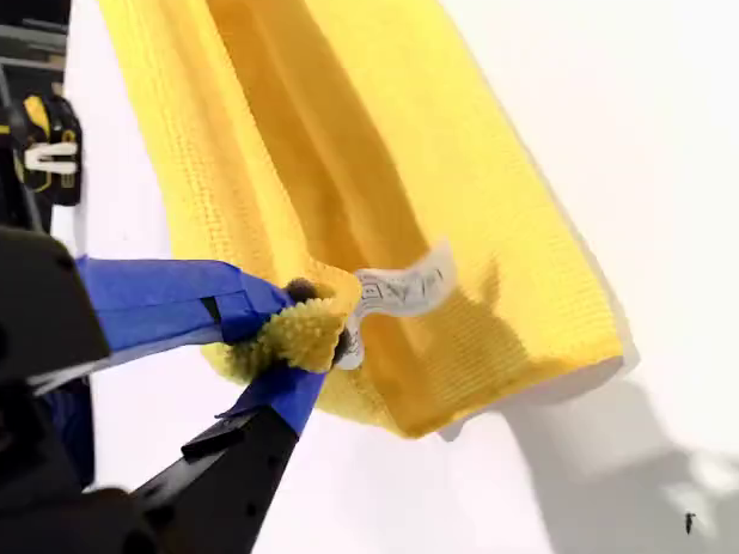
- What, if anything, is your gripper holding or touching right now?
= My gripper is holding a yellow cloth by its edge.
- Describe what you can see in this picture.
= A gripper with blue tape on its fingers is pinching a yellow cloth above a white surface, with some dark equipment off to one side.
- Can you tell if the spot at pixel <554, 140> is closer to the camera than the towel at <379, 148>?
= yes
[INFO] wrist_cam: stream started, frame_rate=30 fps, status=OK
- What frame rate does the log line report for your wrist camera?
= The log line reports a frame rate of 30 fps.
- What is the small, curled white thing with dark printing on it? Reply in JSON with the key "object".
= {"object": "label"}
